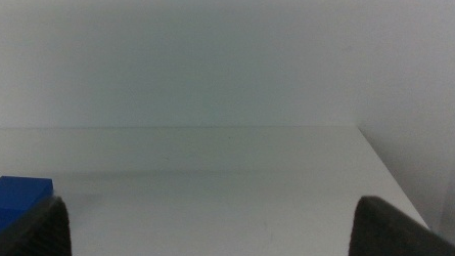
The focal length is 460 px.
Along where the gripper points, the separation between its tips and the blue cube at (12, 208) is 9 inches.
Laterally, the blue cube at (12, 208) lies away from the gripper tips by 6 inches left.
